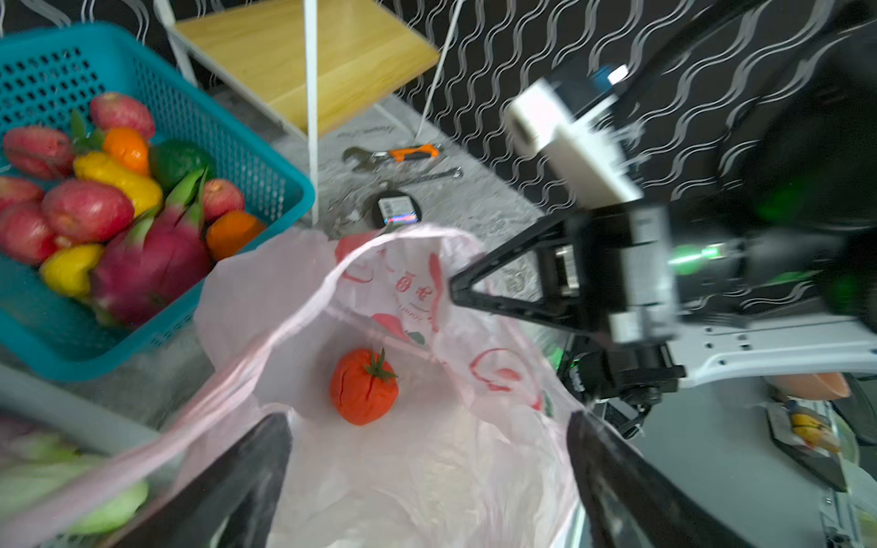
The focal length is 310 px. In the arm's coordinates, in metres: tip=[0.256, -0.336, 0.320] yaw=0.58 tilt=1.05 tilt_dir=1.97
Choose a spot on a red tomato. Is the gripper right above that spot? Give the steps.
Red tomato: at (364, 393)
Spot straight below the gripper: (346, 455)
Gap right in the picture ≈ 0.002 m
Gap up in the picture ≈ 0.044 m
Picture right, in the arm's axes = (cos(yaw), sin(yaw)) = (cos(0.58), sin(0.58)) = (0.836, 0.548)
Picture up, in the arm's axes = (-sin(yaw), cos(yaw)) = (-0.548, 0.836)
Move = gap right × picture right + gap up × picture up = 0.002 × (0.836, 0.548) + 0.044 × (-0.548, 0.836) = (-0.022, 0.038) m
New position = tip + move = (0.256, -0.336) + (-0.022, 0.038) = (0.234, -0.298) m
Length of the move = √((-0.022)² + 0.038²) = 0.044 m
Lined up (within 0.02 m)? 0.044 ≥ 0.02, so no
